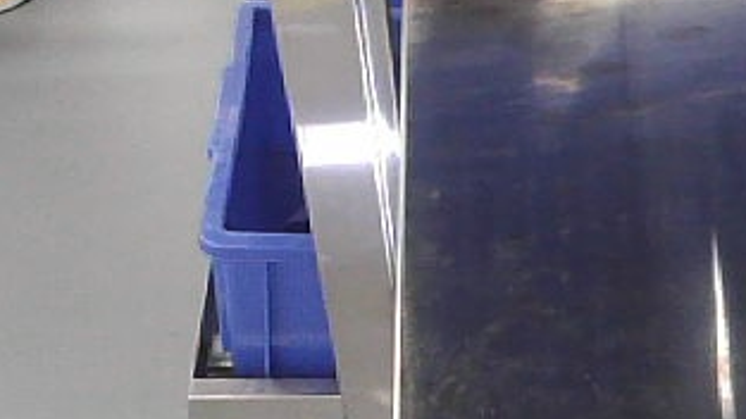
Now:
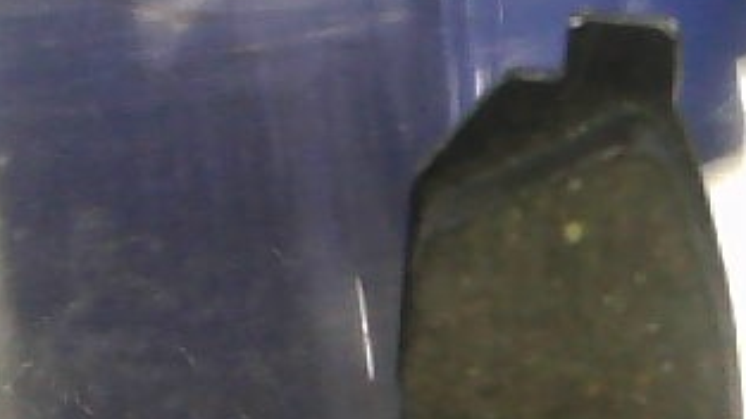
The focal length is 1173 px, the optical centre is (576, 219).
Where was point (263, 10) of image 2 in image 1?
[665, 62]
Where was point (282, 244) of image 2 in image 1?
[680, 283]
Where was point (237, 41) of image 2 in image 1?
[640, 91]
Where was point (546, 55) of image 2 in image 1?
out of view
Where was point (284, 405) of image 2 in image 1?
out of view
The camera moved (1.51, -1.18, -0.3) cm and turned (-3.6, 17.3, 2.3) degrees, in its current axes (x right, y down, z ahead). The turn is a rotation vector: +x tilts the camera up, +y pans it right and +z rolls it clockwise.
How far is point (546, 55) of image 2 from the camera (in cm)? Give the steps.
Same point in image 1: out of view, so can't triangulate
Estimated depth: about 55.7 cm
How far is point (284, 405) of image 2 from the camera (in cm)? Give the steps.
Same point in image 1: out of view, so can't triangulate
Estimated depth: about 38.3 cm
